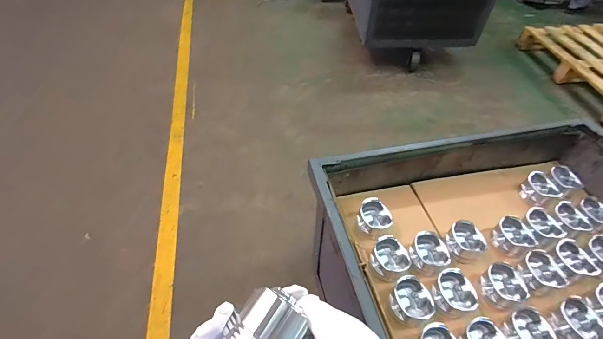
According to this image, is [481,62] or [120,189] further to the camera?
[481,62]

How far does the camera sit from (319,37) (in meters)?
2.41

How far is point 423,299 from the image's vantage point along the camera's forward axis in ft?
1.87

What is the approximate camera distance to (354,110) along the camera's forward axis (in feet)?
5.83

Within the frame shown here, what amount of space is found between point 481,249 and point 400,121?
3.782 feet

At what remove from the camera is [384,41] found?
2022 mm

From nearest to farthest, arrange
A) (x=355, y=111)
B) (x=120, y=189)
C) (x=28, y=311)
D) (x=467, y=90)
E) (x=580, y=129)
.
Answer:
(x=580, y=129), (x=28, y=311), (x=120, y=189), (x=355, y=111), (x=467, y=90)

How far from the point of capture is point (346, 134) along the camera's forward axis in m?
1.67

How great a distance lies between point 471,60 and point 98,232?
2.32 m

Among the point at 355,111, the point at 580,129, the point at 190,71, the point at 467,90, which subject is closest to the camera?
the point at 580,129

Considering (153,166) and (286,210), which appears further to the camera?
(153,166)

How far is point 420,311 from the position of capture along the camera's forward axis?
56.8 centimetres

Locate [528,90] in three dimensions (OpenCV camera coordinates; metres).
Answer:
(1.442, -0.504, 1.990)

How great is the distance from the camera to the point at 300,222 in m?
1.41

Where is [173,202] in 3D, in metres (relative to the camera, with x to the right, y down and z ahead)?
(-0.589, 0.150, 1.431)

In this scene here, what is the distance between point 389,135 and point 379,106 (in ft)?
1.01

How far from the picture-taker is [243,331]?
0.26 meters

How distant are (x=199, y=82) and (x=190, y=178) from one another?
82.5 cm

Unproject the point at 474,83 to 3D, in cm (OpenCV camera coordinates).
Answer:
(109.8, -54.8, 198.5)

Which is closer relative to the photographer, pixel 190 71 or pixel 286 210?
pixel 286 210

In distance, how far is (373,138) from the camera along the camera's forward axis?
63.58 inches

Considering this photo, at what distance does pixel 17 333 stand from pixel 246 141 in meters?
1.14

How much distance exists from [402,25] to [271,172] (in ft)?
4.17
